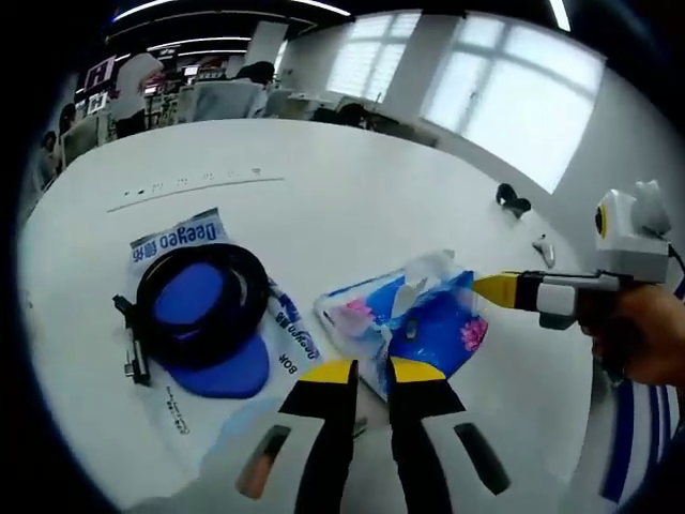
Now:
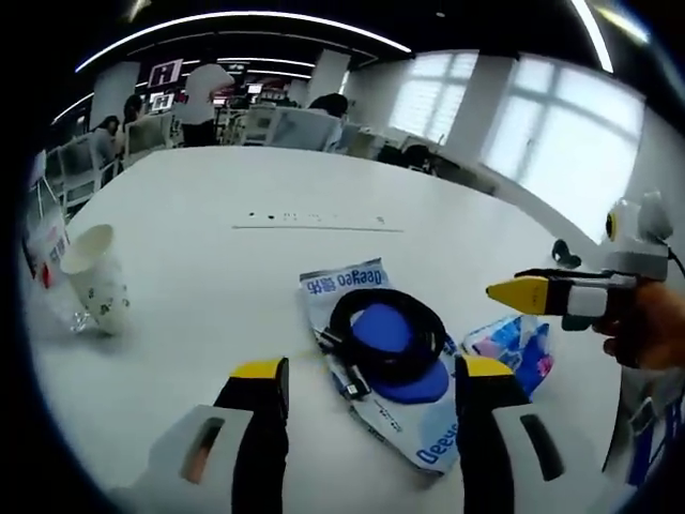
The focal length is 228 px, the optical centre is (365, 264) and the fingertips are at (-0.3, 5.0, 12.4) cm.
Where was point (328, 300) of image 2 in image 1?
[143, 267]
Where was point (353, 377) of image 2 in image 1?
[136, 356]
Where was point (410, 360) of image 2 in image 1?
[210, 333]
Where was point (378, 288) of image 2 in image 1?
[207, 244]
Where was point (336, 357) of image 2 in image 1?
[131, 330]
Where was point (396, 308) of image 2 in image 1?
[217, 267]
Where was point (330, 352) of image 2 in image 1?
[129, 326]
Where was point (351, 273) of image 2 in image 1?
[176, 232]
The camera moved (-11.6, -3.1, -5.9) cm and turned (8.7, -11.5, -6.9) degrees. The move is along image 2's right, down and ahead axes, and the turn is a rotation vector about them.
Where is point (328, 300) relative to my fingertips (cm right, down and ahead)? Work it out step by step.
In image 1: (143, 267)
Lens distortion: too large to triangulate
Estimated depth ≈ 21.3 cm
Right of the camera = (x - centre x) · depth / focal length = (328 - 365) · 21.3 / 228 = -3.5 cm
Down from the camera = (y - centre y) · depth / focal length = (300 - 264) · 21.3 / 228 = 3.4 cm
Offset = (right, down, depth) - fingertips = (-3.5, 3.4, 21.3) - (-0.3, 5.0, 12.4) = (-3.2, -1.6, 8.9) cm
Between the fingers? no
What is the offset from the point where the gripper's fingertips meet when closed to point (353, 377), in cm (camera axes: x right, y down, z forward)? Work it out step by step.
In image 1: (136, 356)
Lens distortion: too large to triangulate
Estimated depth ≈ 14.8 cm
Right of the camera ≈ -0.8 cm
Down from the camera ≈ 8.1 cm
Offset = (right, down, depth) - fingertips = (-0.8, 8.1, 14.8) - (-0.3, 5.0, 12.4) = (-0.5, 3.1, 2.4) cm
Between the fingers? no
